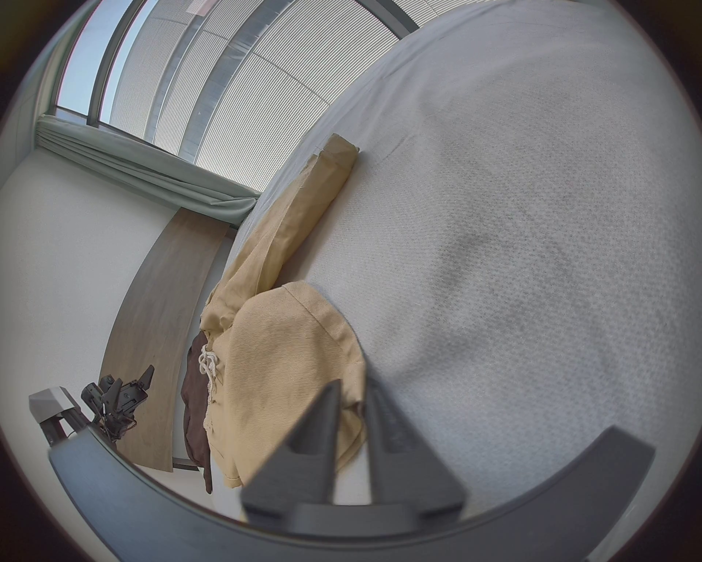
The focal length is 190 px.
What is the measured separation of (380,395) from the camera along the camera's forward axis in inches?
2.71

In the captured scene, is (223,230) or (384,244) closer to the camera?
(384,244)

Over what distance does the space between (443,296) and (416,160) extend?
8.4cm

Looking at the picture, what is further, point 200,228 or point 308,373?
point 200,228

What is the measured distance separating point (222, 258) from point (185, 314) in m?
0.44

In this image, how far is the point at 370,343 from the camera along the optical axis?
0.276ft

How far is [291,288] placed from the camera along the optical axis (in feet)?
0.40

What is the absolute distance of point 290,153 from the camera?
1.00 m

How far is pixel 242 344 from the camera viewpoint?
9.6 cm

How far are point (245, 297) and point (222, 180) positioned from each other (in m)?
1.22

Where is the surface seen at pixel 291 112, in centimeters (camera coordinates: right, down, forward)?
(-32.4, -93.7, 80.9)

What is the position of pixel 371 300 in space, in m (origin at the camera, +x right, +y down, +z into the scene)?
(0.010, 0.009, 0.093)

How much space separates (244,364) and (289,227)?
0.351 ft

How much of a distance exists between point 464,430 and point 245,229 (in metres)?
1.03

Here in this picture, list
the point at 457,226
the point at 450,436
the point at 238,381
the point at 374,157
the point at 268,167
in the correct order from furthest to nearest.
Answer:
the point at 268,167 > the point at 374,157 > the point at 238,381 > the point at 457,226 > the point at 450,436

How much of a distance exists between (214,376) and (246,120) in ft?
4.01

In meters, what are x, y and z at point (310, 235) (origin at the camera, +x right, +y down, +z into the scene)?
(-0.036, -0.041, 0.166)

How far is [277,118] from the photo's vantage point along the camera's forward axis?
32.14 inches

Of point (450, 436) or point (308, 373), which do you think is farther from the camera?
point (308, 373)

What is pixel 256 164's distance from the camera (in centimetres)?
99.3

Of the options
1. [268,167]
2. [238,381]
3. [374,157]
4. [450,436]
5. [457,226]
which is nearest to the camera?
[450,436]

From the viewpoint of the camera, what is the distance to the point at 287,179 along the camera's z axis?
1.462 ft

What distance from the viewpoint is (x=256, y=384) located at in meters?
0.09
